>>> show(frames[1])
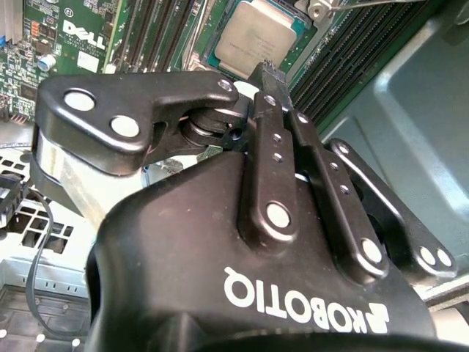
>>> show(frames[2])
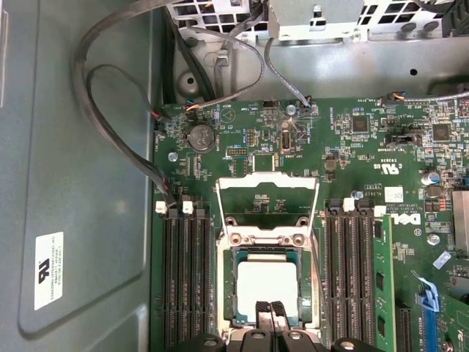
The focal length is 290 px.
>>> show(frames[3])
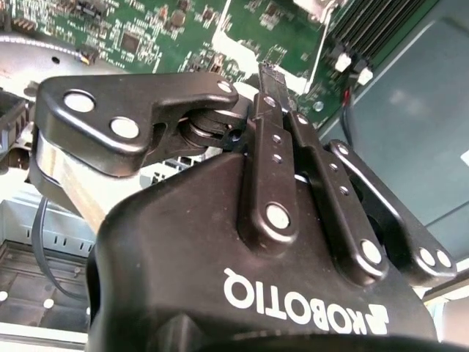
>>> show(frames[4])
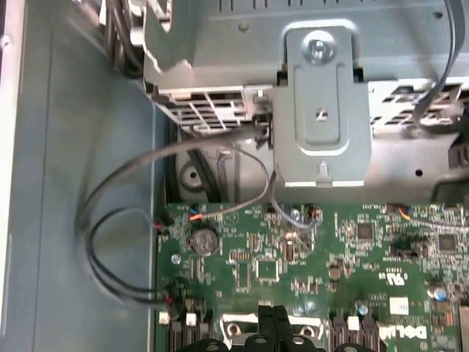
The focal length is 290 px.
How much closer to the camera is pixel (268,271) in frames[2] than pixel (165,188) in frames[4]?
4.2 cm
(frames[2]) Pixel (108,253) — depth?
17.3 cm
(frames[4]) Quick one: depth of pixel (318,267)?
22.0 cm
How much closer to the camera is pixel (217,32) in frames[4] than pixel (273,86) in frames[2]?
8.5 cm
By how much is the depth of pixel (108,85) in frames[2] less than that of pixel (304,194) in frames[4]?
6.6 cm
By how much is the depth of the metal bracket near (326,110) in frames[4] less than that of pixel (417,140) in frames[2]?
6.6 cm
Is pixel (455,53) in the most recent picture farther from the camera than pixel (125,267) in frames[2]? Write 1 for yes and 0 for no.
0
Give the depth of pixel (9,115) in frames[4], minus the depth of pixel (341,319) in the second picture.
-10.5 cm
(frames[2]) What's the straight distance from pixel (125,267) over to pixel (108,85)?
11.7 cm
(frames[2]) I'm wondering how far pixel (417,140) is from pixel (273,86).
11.9 cm
